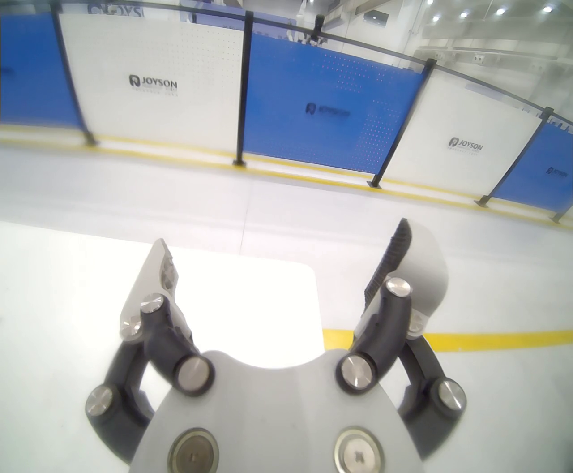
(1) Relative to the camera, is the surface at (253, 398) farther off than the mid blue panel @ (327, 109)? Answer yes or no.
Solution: no
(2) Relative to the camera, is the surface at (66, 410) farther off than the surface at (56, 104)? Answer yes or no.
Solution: no
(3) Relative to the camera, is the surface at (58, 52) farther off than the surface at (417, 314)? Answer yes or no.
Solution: yes
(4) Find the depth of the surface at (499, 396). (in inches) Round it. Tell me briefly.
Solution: About 37 in.
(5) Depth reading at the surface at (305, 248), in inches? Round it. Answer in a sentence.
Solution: Its depth is about 58 in.
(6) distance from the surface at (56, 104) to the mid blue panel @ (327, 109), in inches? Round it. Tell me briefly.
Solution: ~94 in
